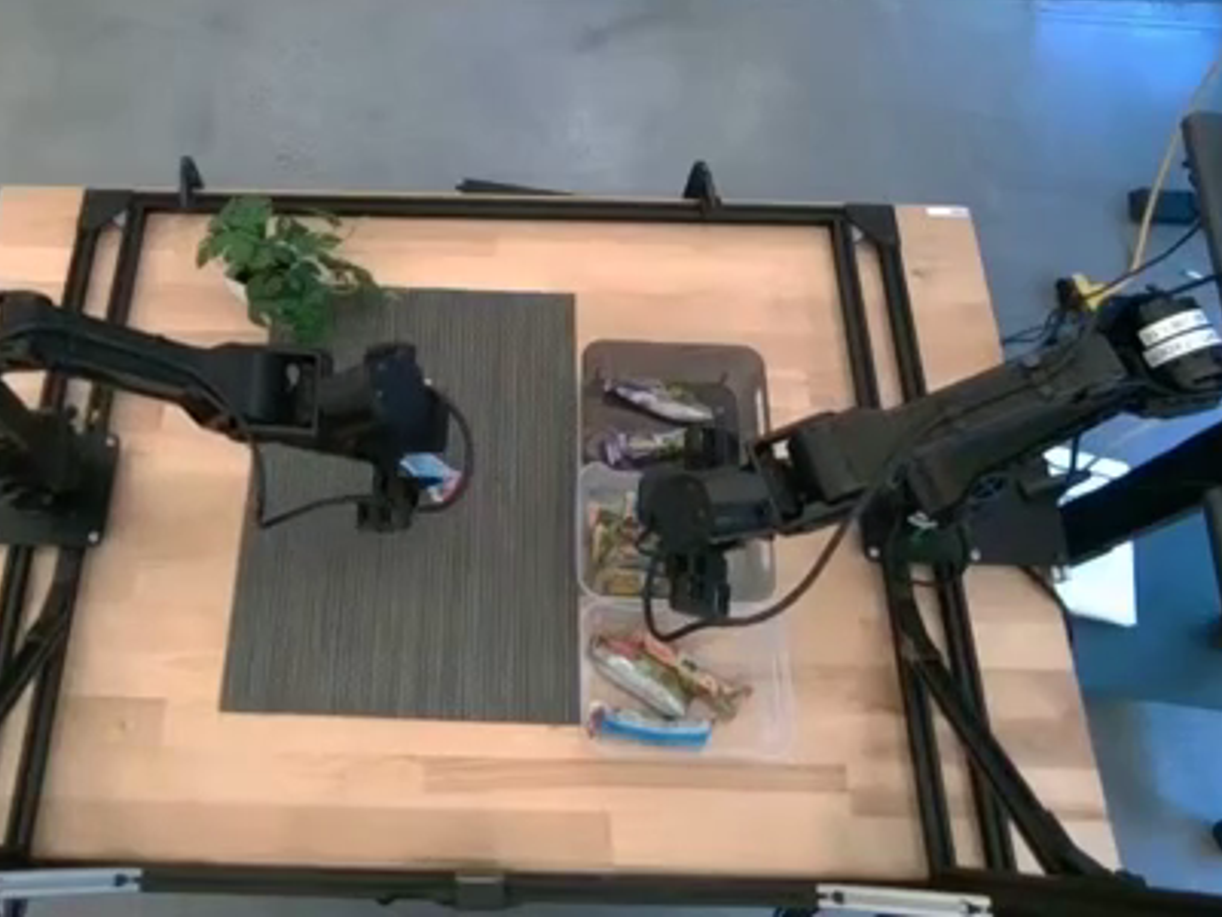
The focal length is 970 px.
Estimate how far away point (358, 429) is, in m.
0.81
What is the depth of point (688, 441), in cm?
91.8
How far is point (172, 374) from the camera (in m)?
0.75
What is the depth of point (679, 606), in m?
0.85
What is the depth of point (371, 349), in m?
0.95
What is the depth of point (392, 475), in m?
0.92
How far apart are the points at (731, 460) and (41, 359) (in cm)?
60.4
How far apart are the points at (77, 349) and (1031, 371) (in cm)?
68.2
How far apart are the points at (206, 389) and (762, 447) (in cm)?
44.5
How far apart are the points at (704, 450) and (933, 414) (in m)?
0.23
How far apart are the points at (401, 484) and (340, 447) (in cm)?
7.9
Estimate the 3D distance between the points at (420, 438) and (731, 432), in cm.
30.1
